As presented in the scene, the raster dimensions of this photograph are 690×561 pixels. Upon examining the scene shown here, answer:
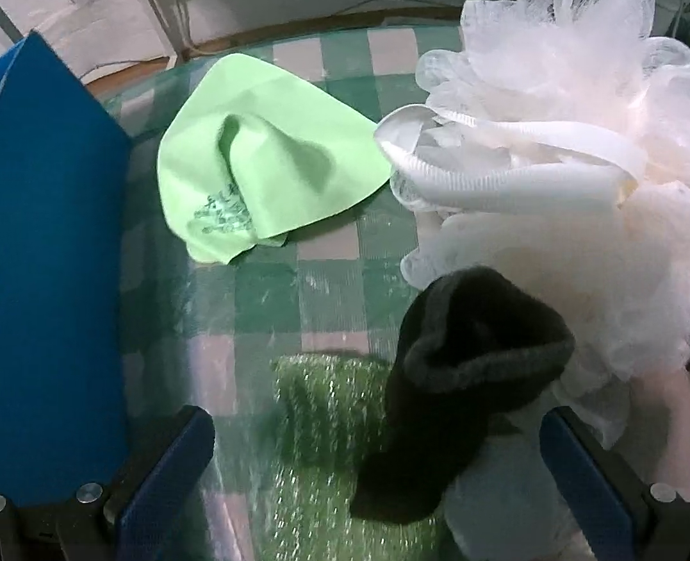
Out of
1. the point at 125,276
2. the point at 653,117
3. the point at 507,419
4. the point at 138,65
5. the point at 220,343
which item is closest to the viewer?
the point at 653,117

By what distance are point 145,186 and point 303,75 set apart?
0.378 feet

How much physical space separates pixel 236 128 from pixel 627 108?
148 mm

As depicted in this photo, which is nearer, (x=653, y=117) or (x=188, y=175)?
(x=653, y=117)

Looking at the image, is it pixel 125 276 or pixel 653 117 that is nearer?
pixel 653 117

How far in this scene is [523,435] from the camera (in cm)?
13.1

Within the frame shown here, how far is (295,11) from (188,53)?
26.3 centimetres

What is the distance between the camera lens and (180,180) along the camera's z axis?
180 mm

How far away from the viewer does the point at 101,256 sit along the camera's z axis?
183 mm

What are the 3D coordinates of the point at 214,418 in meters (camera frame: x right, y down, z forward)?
(-0.059, 0.060, 0.160)

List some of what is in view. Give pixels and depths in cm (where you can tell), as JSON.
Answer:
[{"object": "green bubble-wrap sheet", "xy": [332, 491], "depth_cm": 14.9}, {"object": "white mesh bath pouf", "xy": [582, 170]}, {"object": "blue cardboard box", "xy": [32, 311]}, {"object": "light green cloth", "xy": [268, 182], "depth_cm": 16.2}, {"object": "black sock", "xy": [460, 387], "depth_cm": 8.3}]

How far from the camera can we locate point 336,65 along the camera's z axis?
0.218 m

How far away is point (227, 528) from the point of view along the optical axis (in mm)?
145

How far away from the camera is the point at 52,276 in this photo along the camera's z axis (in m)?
0.140

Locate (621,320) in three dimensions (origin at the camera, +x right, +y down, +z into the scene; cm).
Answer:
(8.4, 1.2, 9.8)

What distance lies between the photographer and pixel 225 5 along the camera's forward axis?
0.646 meters

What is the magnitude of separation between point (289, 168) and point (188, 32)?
80.7cm

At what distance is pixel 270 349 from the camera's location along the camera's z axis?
0.568 feet
